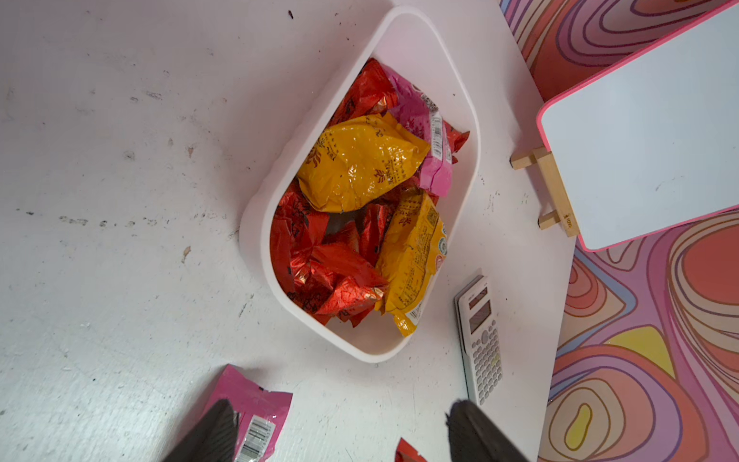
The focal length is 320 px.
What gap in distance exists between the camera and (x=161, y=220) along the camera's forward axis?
188mm

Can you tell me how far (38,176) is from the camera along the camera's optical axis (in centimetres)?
14.9

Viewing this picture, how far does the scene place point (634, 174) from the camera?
1.752ft

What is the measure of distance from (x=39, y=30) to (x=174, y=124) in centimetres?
7.0

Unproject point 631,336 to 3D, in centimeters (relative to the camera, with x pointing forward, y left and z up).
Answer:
(72.7, -54.7, -21.1)

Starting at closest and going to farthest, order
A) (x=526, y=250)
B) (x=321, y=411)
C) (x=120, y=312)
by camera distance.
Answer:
(x=120, y=312) < (x=321, y=411) < (x=526, y=250)

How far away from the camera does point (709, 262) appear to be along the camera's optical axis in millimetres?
708

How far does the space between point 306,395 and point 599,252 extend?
832 millimetres

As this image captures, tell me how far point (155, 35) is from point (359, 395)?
1.041 ft

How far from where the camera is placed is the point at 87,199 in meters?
0.16

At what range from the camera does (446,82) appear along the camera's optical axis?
1.006 feet

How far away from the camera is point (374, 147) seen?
8.94 inches

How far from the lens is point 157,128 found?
186mm

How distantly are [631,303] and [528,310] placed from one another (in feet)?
1.06

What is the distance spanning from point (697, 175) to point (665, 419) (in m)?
0.42

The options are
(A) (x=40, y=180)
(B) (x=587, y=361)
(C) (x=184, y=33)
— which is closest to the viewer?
(A) (x=40, y=180)

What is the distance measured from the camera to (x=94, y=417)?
0.17 metres

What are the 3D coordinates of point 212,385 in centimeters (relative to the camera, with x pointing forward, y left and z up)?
(21.4, 11.2, -10.2)

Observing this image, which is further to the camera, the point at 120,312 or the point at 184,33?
the point at 184,33

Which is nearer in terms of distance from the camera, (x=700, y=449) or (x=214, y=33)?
(x=214, y=33)

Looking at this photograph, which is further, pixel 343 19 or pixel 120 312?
pixel 343 19

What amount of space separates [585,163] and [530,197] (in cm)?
9.3

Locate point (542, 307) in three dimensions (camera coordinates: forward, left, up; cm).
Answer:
(65.4, -33.1, -14.1)
